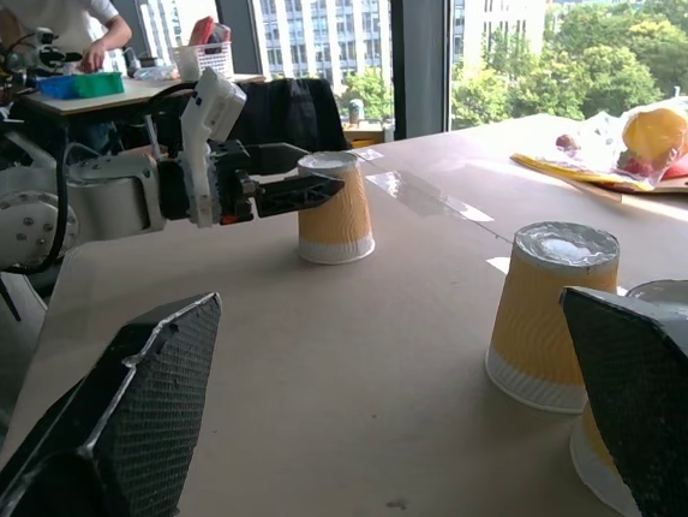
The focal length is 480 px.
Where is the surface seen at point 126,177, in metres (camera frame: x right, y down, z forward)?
(-0.155, -0.058, 0.341)

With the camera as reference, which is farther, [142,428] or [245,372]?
[245,372]

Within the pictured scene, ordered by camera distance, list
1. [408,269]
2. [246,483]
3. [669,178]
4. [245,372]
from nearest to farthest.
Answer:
[246,483]
[245,372]
[408,269]
[669,178]

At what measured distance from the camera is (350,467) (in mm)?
237

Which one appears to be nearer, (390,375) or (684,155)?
(390,375)

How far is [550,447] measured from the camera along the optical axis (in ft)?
0.766

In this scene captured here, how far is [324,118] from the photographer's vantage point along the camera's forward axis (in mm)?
1078

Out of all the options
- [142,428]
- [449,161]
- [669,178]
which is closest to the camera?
[142,428]

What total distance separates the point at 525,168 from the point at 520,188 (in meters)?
0.072

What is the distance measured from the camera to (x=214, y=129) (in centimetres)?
34.0

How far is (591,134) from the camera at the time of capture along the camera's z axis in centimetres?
62.6

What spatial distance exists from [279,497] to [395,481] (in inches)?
2.18

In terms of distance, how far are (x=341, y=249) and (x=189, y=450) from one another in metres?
0.341

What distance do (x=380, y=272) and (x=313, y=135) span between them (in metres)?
0.742

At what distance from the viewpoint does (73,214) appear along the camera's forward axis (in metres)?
0.331

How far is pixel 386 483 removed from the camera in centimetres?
22.6

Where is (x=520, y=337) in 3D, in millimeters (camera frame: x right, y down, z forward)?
(96, 43, 260)

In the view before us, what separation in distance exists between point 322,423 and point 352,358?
0.184ft

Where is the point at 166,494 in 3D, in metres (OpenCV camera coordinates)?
(-0.027, 0.036, 0.073)

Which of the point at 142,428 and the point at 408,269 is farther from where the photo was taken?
the point at 408,269

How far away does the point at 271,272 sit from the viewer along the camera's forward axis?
0.421m

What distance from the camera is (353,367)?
0.998 feet

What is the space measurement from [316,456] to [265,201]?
0.670 ft
